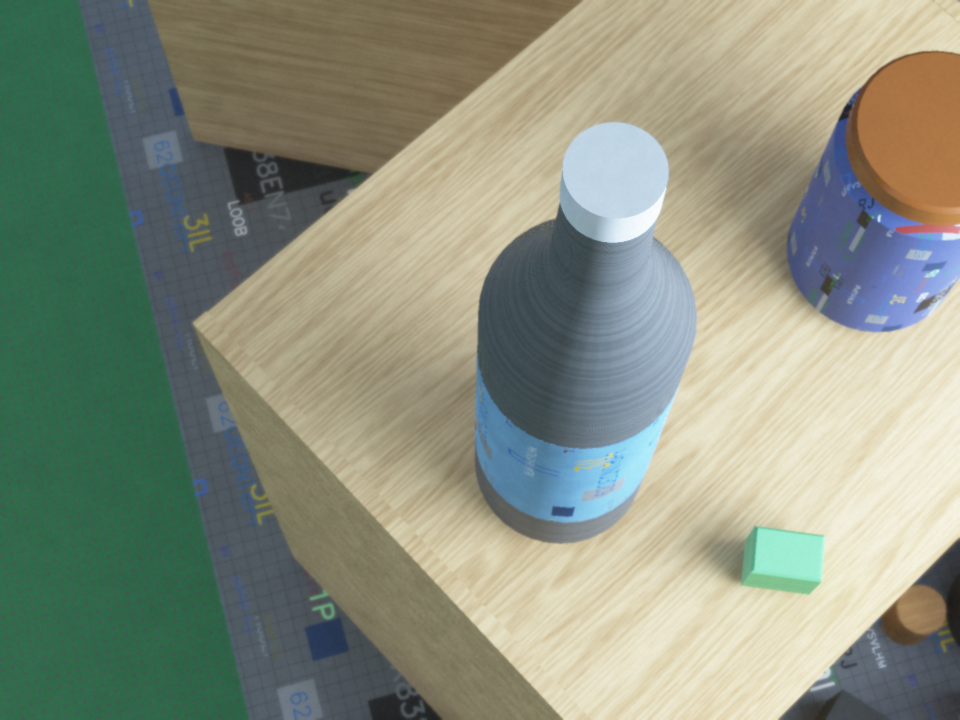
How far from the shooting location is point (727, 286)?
0.79 metres

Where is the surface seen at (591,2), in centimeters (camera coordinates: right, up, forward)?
(5.5, 17.8, 84.0)

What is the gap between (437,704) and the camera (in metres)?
1.15

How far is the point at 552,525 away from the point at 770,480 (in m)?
0.11

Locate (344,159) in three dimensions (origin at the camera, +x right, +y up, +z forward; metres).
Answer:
(-0.106, 0.158, 1.328)

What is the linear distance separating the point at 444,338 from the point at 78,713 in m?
1.17

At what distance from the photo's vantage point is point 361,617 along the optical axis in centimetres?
115.0

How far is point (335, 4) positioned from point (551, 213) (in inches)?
14.54

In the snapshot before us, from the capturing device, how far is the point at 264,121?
4.242 feet

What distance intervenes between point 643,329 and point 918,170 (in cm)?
17.8

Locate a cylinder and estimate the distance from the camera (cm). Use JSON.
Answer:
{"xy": [914, 615], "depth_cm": 118.5}

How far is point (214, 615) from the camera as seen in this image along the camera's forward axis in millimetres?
1843

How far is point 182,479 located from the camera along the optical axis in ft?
6.21

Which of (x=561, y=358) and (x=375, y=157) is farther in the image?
(x=375, y=157)

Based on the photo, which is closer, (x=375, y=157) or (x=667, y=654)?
(x=667, y=654)

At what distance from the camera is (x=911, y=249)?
27.05 inches

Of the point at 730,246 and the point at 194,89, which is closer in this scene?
the point at 730,246

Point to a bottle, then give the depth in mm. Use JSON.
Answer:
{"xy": [581, 345], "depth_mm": 547}

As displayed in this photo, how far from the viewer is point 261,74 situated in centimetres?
122.1
